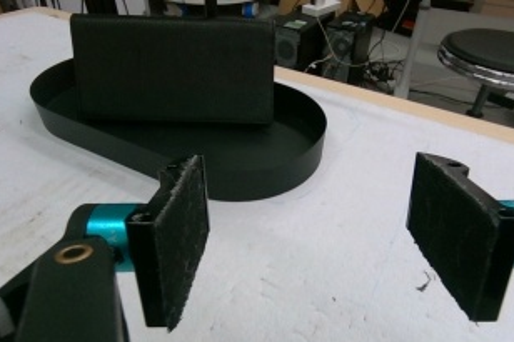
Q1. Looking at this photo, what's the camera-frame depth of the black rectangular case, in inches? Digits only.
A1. 13.1

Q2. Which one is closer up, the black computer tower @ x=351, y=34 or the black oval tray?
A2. black oval tray

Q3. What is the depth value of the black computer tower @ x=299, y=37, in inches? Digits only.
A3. 58.9

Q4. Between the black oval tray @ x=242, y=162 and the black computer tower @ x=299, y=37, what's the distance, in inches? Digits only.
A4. 53.2

